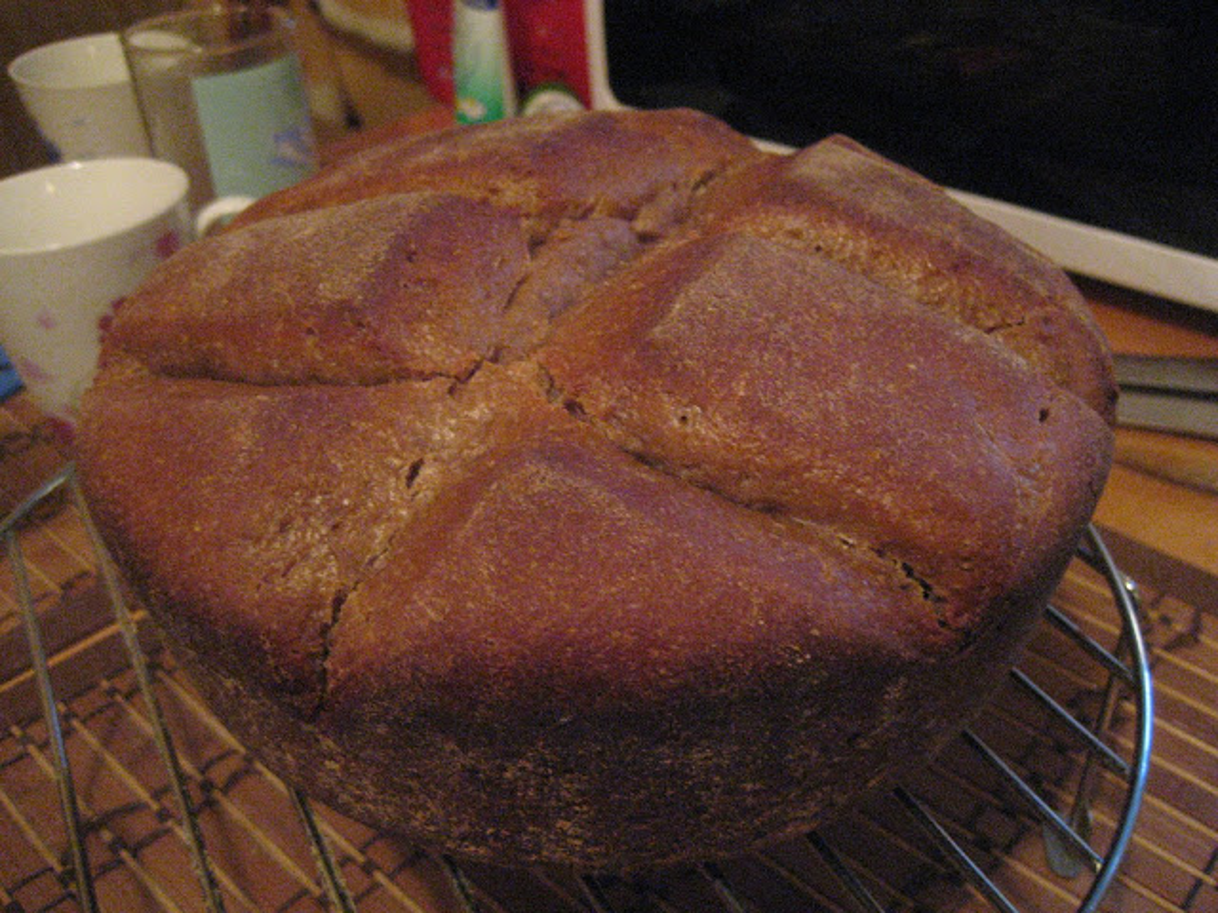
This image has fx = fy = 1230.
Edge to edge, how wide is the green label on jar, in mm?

60 millimetres or so.

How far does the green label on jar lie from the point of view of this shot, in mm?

About 581 millimetres.

